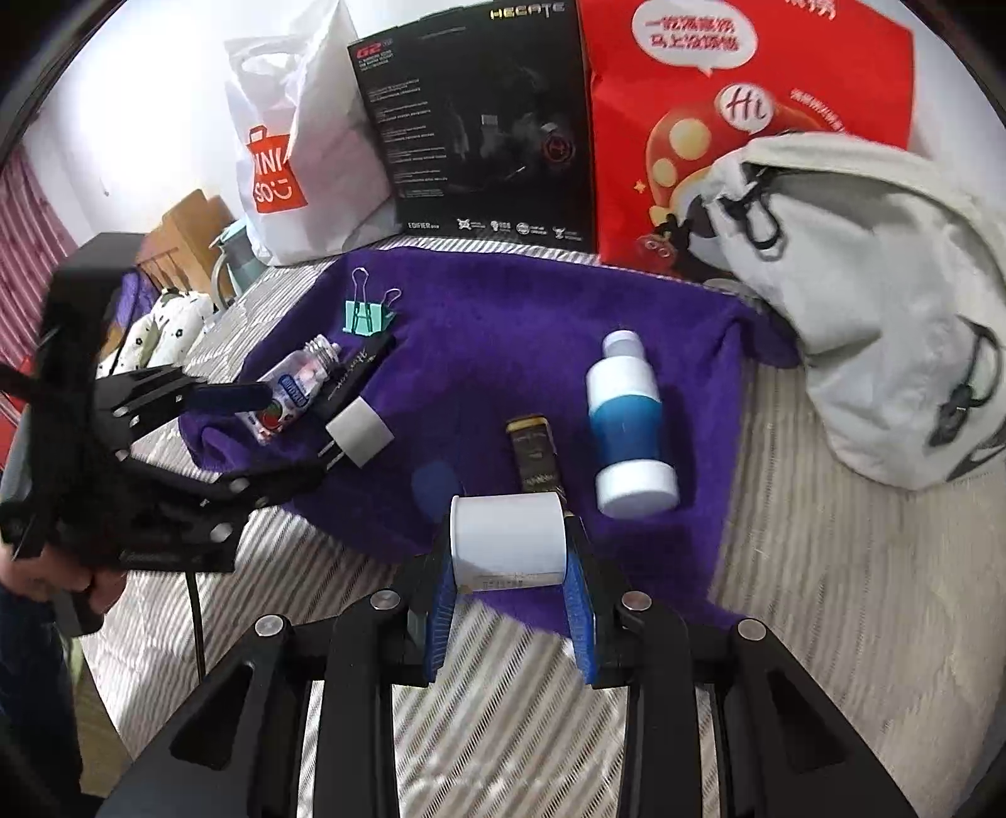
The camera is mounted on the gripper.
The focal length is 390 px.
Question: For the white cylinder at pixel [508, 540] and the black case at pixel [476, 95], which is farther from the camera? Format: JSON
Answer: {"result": "black case"}

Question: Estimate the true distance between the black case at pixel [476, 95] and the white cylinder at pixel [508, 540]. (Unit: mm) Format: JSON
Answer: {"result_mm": 316}

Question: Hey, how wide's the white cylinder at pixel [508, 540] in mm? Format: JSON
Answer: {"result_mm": 31}

